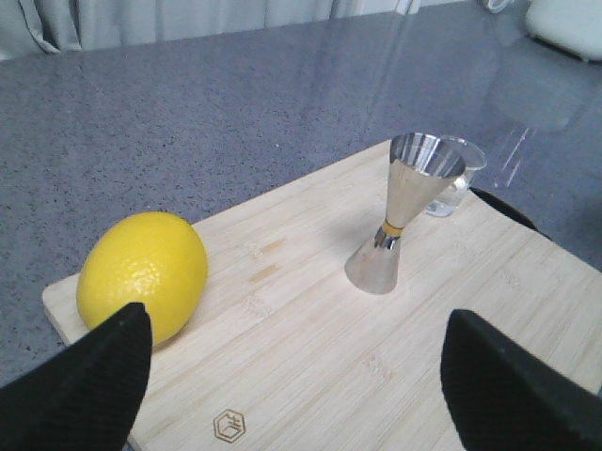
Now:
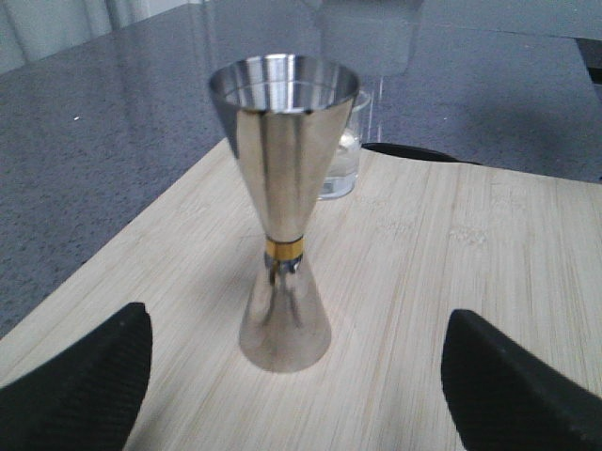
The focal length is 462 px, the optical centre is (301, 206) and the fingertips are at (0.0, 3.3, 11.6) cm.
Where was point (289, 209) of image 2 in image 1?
[403, 211]
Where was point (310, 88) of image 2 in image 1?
[441, 159]
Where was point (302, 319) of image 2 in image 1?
[384, 270]
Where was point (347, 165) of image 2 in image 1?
[452, 199]
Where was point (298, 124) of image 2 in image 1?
[422, 179]
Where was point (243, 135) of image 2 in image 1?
[396, 169]
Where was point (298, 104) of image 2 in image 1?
[428, 170]
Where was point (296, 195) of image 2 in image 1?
[408, 208]
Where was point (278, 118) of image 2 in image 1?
[414, 173]
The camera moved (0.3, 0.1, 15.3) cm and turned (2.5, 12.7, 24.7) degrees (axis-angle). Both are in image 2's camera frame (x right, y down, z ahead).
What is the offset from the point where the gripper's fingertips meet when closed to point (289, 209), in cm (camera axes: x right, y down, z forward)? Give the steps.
Match in image 1: (403, 211)
Lens distortion: small, but the shift is too small to rely on once the turn is undone
Depth by eye ≈ 15.3 cm
Right of the camera = (x − centre x) × depth ÷ focal length = (289 − 301) × 15.3 ÷ 462 = -0.4 cm
Down from the camera = (y − centre y) × depth ÷ focal length = (209 − 206) × 15.3 ÷ 462 = 0.1 cm
From the fingertips = (right, down, depth) − fingertips = (-0.4, 0.1, 15.3) − (0.0, 3.3, 11.6) = (-0.4, -3.2, 3.7) cm
If I closed now, would that point be between the fingertips? no
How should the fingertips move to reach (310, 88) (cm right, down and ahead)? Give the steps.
Match in image 1: (441, 159)
Lens distortion: small
With the camera's turn undone = (441, 159) rotated by (-2.5, -12.7, -24.7) degrees = (311, 149)
Disparity in y = 149 − 88 = 61 px
Pixels from centre = 149 − 206 = -57 px
Depth = (focal length × move down − pixels from centre × move ahead) ÷ disparity = (462 × 0.1 − (-57) × 15.3) ÷ 61 = (46.2 − (-872.1)) ÷ 61 = 918.3 ÷ 61 = 15.1 cm
Right of the camera = (x − centre x) × depth ÷ focal length = (310 − 301) × 15.1 ÷ 462 = 0.3 cm
Down from the camera = (y − centre y) × depth ÷ focal length = (88 − 206) × 15.1 ÷ 462 = -3.9 cm
From the fingertips = (right, down, depth) − fingertips = (0.3, -3.9, 15.1) − (0.0, 3.3, 11.6) = (0.3, -7.2, 3.5) cm
If I closed now, would that point be between the fingertips? no
